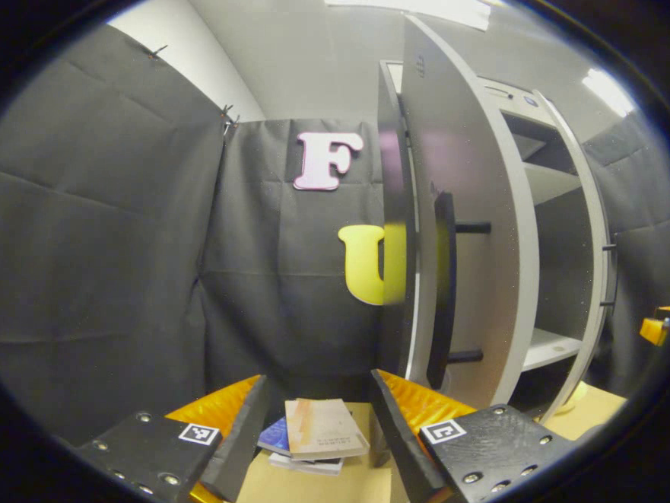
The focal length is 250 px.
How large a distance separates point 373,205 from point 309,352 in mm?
684

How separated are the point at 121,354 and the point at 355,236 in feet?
2.94

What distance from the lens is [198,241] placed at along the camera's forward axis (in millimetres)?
821

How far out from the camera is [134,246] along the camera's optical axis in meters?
0.53

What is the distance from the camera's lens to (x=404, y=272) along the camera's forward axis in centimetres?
39.5

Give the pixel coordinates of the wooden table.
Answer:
(313, 497)

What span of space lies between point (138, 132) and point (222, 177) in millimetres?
456

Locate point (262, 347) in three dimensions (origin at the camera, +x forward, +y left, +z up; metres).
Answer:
(0.826, 0.268, -0.414)

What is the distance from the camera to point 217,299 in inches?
32.57

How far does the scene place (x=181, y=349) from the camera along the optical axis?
670mm

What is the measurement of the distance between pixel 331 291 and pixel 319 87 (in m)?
2.34

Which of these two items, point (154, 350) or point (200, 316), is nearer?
point (154, 350)

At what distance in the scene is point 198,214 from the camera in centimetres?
82.5

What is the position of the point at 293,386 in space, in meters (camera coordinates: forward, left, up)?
(0.816, 0.151, -0.609)

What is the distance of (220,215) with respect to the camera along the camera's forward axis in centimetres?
88.6

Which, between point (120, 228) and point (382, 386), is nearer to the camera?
point (382, 386)

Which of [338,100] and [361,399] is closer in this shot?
[361,399]

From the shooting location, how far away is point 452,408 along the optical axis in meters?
0.09
